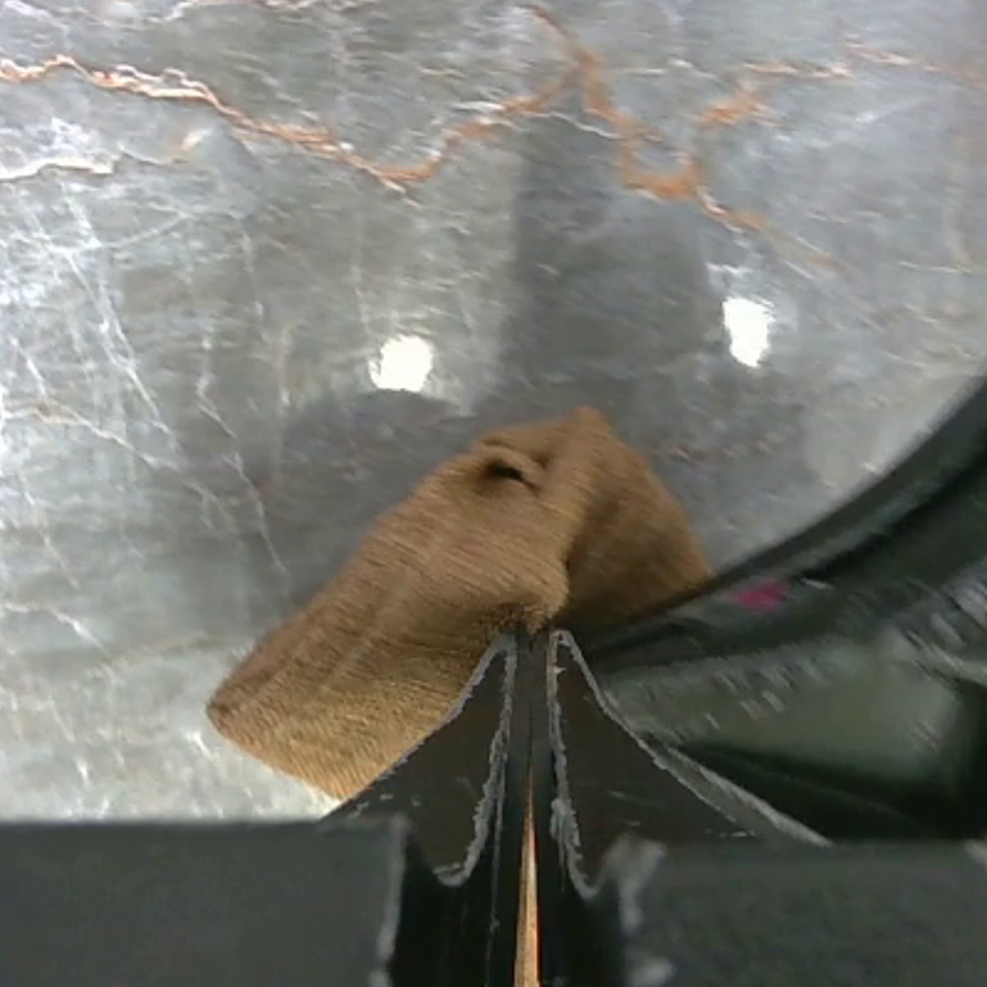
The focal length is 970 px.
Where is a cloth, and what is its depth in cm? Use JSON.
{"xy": [542, 525], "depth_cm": 14.5}
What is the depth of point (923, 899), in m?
0.032
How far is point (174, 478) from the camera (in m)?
0.153
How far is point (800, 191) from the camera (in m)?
0.181
